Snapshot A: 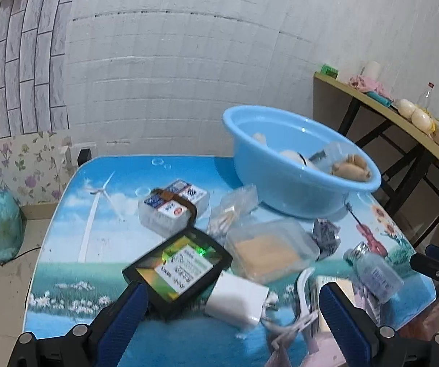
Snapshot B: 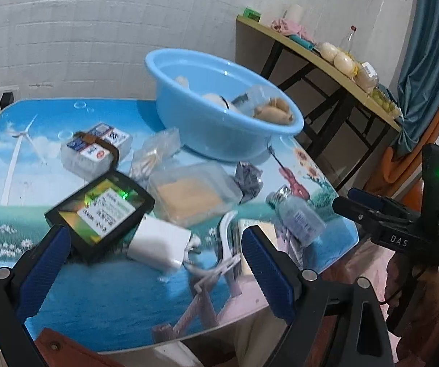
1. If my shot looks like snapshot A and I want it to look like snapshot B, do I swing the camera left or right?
right
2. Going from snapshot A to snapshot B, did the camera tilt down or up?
down
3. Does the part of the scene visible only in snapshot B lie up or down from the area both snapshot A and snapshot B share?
down
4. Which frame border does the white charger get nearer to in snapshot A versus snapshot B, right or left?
right
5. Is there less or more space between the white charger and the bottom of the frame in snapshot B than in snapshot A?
more
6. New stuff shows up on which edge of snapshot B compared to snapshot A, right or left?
right
